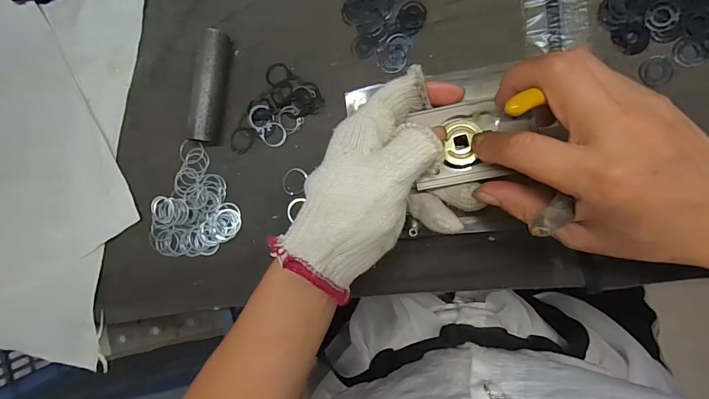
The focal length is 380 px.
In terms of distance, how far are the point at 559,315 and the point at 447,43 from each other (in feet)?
0.87

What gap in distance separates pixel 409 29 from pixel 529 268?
8.33 inches

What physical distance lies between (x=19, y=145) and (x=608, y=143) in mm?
495

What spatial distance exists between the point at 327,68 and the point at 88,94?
0.23 meters

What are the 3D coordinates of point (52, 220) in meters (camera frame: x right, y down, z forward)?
(-0.329, 0.023, 0.414)

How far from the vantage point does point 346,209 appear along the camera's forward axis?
0.667ft

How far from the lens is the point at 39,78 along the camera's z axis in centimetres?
35.8

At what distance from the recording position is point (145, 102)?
0.34 metres

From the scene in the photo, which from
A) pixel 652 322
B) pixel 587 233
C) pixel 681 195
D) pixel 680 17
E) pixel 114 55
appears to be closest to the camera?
pixel 681 195

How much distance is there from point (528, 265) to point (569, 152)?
13.3cm

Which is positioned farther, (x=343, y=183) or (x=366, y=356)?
(x=366, y=356)

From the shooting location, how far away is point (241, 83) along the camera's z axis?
33.2 cm

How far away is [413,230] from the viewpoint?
0.938 ft

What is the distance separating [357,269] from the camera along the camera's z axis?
0.23 metres

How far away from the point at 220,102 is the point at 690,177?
317 millimetres

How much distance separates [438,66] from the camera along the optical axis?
0.31 metres

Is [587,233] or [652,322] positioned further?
[652,322]

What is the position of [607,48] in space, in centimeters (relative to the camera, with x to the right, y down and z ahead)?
(19.1, -11.4, 28.4)

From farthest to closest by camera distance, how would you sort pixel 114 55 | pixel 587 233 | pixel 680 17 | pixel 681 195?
pixel 114 55 > pixel 680 17 > pixel 587 233 > pixel 681 195

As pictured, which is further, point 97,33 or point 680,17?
point 97,33

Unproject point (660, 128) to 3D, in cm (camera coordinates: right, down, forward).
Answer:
(13.7, -3.2, 16.9)

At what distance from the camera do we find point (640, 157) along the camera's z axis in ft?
0.54

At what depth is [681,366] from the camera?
93.9 centimetres
